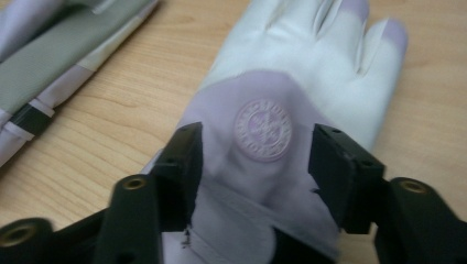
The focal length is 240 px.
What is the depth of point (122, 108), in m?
0.177
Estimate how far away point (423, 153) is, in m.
0.137
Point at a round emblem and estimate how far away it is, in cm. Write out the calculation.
Position in the image: (263, 129)
Endpoints: (262, 99), (262, 161)
Apparent size = 161 - 99 = 62 px
Physical size ≈ 3.0 cm
Depth = focal length * physical size / apparent size = 240 * 3.0 / 62 = 11.6 cm
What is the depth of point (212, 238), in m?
0.085
